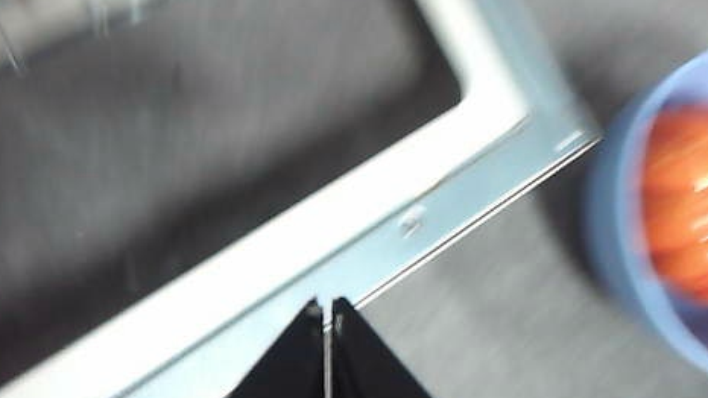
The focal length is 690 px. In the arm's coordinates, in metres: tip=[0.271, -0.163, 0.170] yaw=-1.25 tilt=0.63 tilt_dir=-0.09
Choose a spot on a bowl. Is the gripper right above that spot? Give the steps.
Bowl: at (622, 243)
Where the gripper would land: (240, 312)
Error right in the image ≈ 0.148 m
Error up in the image ≈ 0.024 m
Image right, in the arm's axes = (cos(yaw), sin(yaw)) = (cos(-1.25), sin(-1.25)) = (0.315, -0.949)
Image up, in the arm's axes = (-sin(yaw), cos(yaw)) = (0.949, 0.315)
Move = error right × image right + error up × image up = 0.148 × (0.315, -0.949) + 0.024 × (0.949, 0.315) = (0.069, -0.133) m
New position = tip + move = (0.271, -0.163) + (0.069, -0.133) = (0.340, -0.296) m
Distance to move = √(0.069² + (-0.133)²) = 0.150 m
Lined up (within 0.02 m)? 0.150 ≥ 0.02, so no
